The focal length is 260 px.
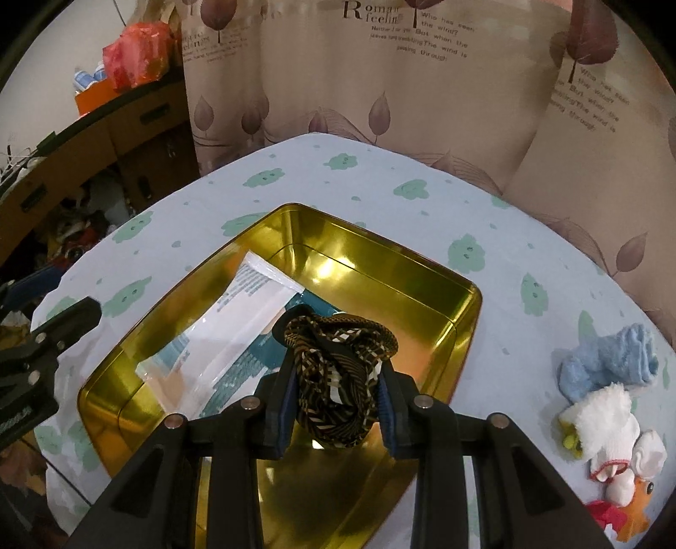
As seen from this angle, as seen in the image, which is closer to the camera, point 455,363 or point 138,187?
point 455,363

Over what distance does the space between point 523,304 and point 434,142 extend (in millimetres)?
292

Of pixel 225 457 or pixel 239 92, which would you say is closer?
pixel 225 457

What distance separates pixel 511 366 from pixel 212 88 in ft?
2.34

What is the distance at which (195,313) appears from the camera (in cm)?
17.0

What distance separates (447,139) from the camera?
1.104 ft

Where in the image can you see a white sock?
[600, 418]

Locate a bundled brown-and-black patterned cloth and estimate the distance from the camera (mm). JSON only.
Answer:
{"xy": [338, 359], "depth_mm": 100}

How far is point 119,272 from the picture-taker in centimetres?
21.5

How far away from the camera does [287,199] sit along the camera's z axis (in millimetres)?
299

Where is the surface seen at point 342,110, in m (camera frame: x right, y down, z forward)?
(0.013, -0.344, 0.420)

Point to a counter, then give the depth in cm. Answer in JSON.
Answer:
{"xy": [380, 169], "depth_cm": 36.3}

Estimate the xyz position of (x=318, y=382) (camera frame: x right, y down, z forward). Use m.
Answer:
(-0.007, 0.037, 0.097)

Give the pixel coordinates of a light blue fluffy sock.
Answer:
[613,359]

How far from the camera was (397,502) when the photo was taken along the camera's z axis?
3.18 inches

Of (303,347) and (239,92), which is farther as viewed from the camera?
(239,92)

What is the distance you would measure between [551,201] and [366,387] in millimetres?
394

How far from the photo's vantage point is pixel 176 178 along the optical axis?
67.7cm

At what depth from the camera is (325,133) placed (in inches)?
19.16

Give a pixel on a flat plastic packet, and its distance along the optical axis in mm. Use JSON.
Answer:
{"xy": [237, 321], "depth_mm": 148}

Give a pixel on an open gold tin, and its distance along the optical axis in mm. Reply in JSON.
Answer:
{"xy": [380, 270], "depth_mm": 208}

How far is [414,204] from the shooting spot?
12.04 inches

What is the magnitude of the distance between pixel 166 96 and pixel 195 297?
0.72 meters
